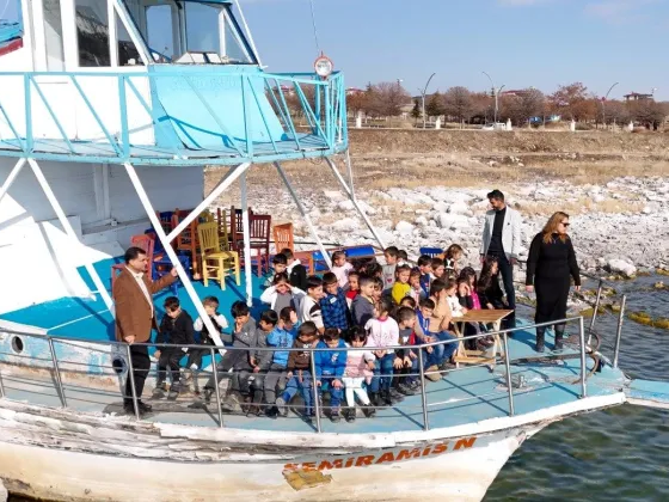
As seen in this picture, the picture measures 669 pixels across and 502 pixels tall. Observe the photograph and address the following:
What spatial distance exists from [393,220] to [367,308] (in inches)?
686

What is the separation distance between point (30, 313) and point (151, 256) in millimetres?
1563

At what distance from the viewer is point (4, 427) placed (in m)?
8.31

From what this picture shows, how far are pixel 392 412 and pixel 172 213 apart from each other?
559 centimetres

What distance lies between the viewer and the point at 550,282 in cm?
885

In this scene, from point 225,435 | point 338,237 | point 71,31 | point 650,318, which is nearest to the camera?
point 225,435

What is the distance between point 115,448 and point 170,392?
742 millimetres

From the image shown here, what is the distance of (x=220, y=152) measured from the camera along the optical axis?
8.37 m

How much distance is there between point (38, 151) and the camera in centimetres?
880

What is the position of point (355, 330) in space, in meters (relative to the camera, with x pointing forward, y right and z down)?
(7.85, 0.21, 0.80)

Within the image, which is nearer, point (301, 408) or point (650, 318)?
point (301, 408)

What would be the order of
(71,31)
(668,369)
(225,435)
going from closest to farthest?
1. (225,435)
2. (71,31)
3. (668,369)

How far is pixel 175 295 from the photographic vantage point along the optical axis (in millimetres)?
10159

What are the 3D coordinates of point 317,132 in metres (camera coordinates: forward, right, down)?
(10.51, -0.23, -1.59)

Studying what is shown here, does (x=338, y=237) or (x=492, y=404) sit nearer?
(x=492, y=404)

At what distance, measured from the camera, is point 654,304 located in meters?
18.5

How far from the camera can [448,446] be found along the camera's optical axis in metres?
7.36

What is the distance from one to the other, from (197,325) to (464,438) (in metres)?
3.03

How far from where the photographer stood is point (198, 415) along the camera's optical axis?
25.6 feet

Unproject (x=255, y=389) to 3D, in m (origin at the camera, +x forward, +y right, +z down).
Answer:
(7.72, -0.77, 1.35)

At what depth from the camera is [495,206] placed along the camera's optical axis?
999 centimetres

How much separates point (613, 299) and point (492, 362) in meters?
11.4

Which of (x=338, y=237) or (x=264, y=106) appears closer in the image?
(x=264, y=106)
